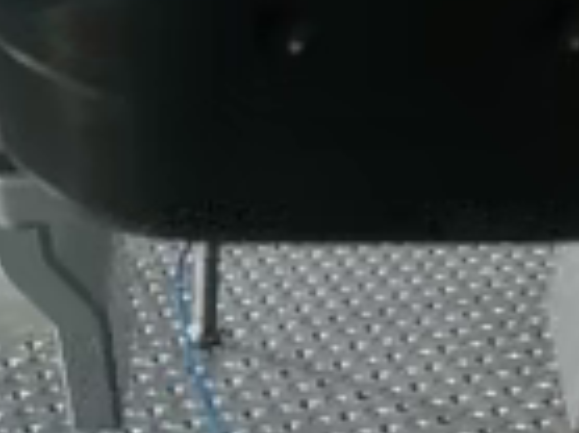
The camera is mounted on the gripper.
**Depth-wise, the surface at (464,268) or the surface at (456,372): which comes first?**
the surface at (456,372)

**Depth of the surface at (14,426) from the viewer?**
approx. 0.552 meters

**Estimate the camera's range to the surface at (347,422).**
approx. 0.570 meters

**Range to the surface at (481,326)?**
approx. 0.656 meters

